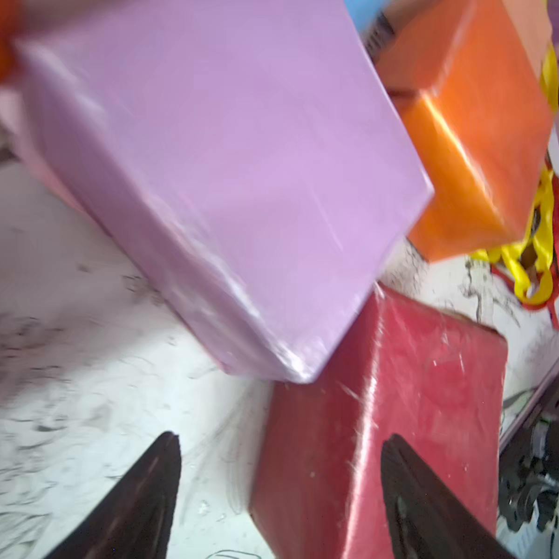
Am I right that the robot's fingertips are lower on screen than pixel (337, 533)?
No.
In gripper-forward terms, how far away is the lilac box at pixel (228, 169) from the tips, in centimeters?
Around 5.0 cm to go.
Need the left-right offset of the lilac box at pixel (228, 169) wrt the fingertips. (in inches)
Around 0.7 in to the left.
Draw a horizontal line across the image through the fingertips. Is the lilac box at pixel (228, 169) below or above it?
In the image, the lilac box at pixel (228, 169) is above the fingertips.
